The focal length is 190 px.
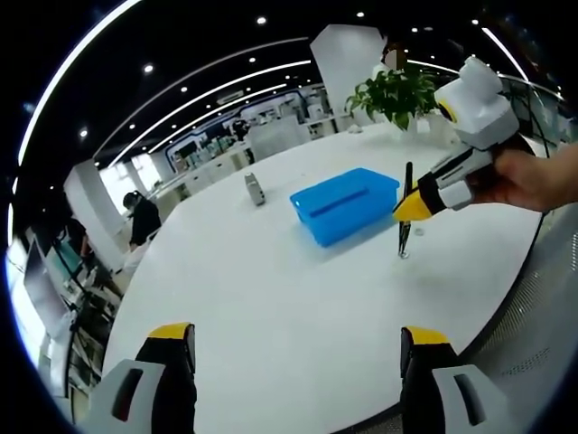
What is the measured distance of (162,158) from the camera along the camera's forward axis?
424.6 centimetres

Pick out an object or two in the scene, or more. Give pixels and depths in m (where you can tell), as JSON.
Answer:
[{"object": "potted plant", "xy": [393, 90], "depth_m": 0.459}, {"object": "white table", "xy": [298, 289], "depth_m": 0.246}, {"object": "container", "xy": [345, 203]}]

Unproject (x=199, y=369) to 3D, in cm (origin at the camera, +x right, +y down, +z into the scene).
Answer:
(-13.2, 17.7, 17.9)

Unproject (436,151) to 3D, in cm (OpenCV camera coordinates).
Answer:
(45.8, -27.9, 47.1)

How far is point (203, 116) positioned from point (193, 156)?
120.7 cm

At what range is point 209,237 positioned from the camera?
0.458 metres

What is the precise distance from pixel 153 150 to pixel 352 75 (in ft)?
18.081

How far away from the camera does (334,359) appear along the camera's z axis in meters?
0.159

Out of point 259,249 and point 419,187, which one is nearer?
point 419,187

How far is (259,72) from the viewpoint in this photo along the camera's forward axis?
3108mm

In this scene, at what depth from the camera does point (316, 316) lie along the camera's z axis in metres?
0.206

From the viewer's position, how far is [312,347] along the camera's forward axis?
0.177 metres

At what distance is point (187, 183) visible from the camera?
7.511 ft

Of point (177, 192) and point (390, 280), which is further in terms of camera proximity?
point (177, 192)

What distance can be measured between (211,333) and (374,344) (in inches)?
8.37

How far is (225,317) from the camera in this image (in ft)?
0.794

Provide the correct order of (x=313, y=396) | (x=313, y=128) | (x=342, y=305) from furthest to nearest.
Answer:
(x=313, y=128), (x=342, y=305), (x=313, y=396)

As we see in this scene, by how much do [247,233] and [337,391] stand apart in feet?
1.141
